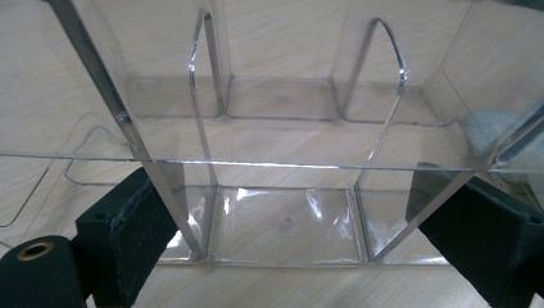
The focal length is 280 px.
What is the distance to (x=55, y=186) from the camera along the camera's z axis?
6.64 inches

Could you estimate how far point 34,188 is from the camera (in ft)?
0.543
